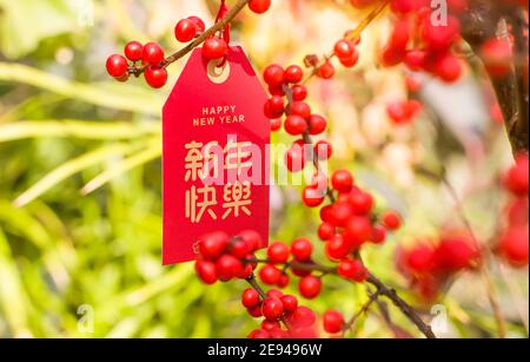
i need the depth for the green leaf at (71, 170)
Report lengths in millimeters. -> about 725 mm
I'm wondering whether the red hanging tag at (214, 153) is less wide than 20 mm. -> no
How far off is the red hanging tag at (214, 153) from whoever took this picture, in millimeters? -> about 446 mm
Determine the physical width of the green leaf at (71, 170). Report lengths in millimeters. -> about 8 mm
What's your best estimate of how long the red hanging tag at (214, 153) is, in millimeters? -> about 83 mm
